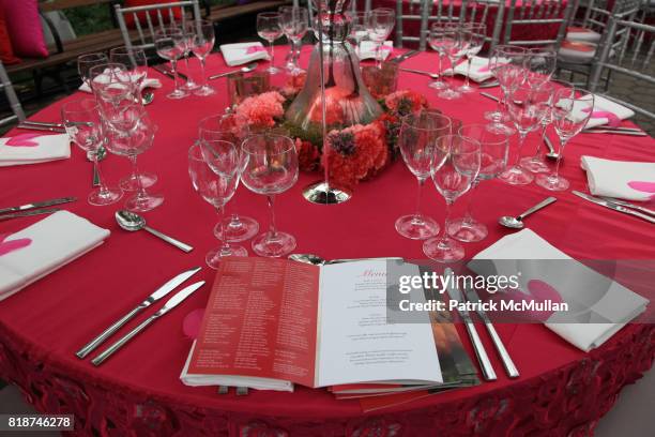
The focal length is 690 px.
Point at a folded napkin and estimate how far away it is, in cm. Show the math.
Pixel: (565, 287)
Opposite edges: (492, 244), (623, 326)
Span in pixels = √((623 - 492)² + (326 - 244)²) = 155 px
True span ≈ 18.6 cm
Depth = focal length × true span / span in pixels = 690 × 18.6 / 155 = 82.8 cm
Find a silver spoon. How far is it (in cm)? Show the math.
Pixel: (140, 224)
Opposite edges: (113, 214), (192, 250)
Span in pixels = √((192 - 113)² + (250 - 214)²) = 87 px
True span ≈ 12.2 cm
Depth = focal length × true span / span in pixels = 690 × 12.2 / 87 = 96.8 cm
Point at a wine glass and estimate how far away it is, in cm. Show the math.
Pixel: (420, 165)
Opposite edges: (414, 239), (424, 110)
Span in pixels = √((424 - 414)² + (239 - 110)²) = 129 px
True span ≈ 17.9 cm
Depth = focal length × true span / span in pixels = 690 × 17.9 / 129 = 95.7 cm
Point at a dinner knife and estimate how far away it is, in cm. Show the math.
Pixel: (137, 311)
Opposite edges: (77, 356), (199, 267)
Span in pixels = √((199 - 77)² + (356 - 267)²) = 151 px
True span ≈ 18.6 cm
Depth = focal length × true span / span in pixels = 690 × 18.6 / 151 = 85.0 cm
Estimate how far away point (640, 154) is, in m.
1.155
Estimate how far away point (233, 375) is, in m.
0.730
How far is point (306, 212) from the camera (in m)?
1.012
